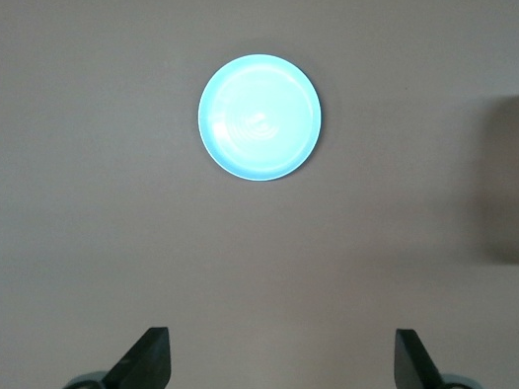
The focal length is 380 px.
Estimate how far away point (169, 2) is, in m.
0.573
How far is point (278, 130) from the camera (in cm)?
58.1
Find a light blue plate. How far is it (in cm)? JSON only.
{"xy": [259, 107], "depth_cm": 58.0}
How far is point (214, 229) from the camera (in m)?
0.611
